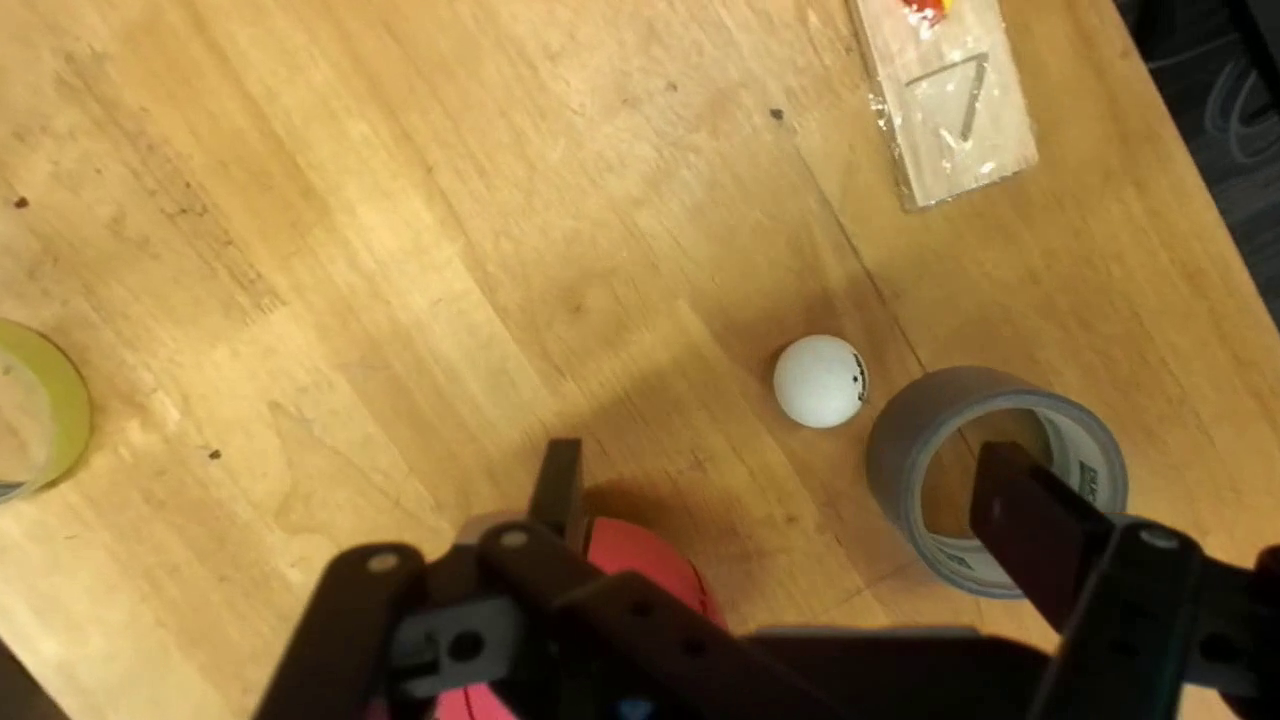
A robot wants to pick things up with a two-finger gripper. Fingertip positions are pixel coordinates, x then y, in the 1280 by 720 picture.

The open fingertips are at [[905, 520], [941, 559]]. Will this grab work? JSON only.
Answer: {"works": false, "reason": "too_narrow"}

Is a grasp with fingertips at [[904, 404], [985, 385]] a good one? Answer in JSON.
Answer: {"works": false, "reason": "too_narrow"}

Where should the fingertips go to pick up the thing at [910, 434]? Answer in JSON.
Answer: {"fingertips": [[926, 360], [963, 428]]}

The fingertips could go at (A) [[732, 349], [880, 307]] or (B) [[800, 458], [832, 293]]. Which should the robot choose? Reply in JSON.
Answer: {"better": "B", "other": "slips"}

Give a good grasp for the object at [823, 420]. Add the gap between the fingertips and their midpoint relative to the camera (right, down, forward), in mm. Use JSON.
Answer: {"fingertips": [[768, 427], [860, 324]], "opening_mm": 61, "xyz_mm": [76, 6, 328]}

